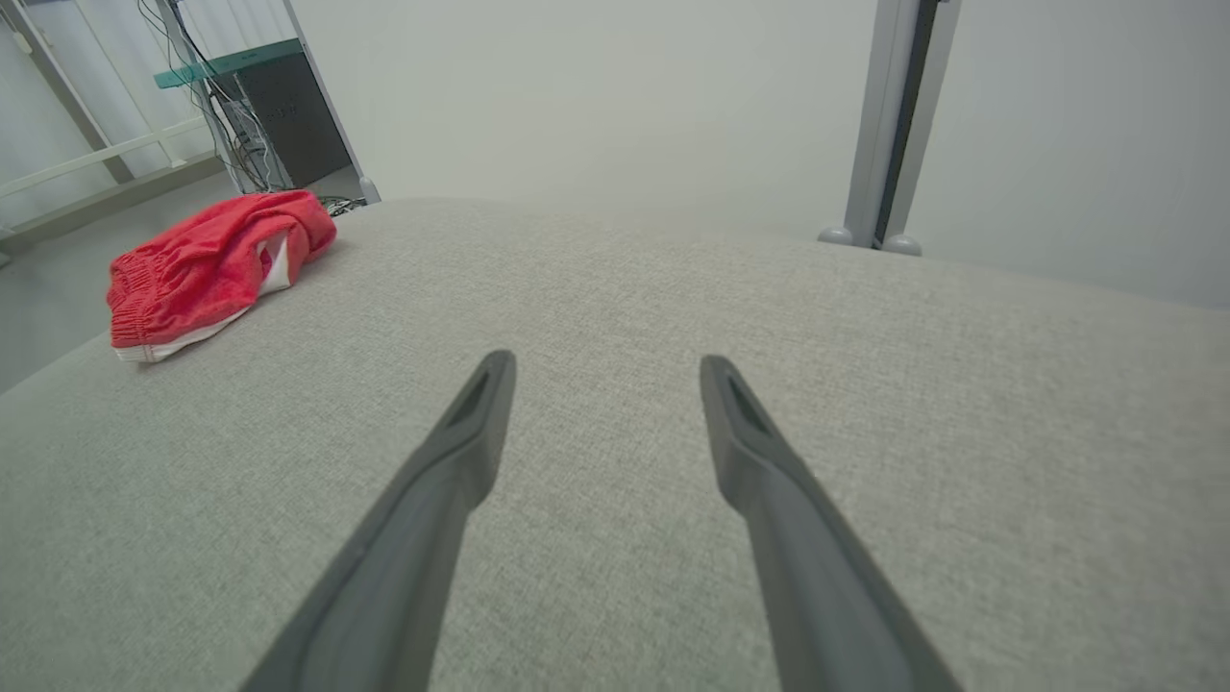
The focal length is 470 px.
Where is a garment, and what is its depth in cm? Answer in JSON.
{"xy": [208, 270], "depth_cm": 31.6}
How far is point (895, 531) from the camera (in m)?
0.14
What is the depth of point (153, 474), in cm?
20.9
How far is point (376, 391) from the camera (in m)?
0.23
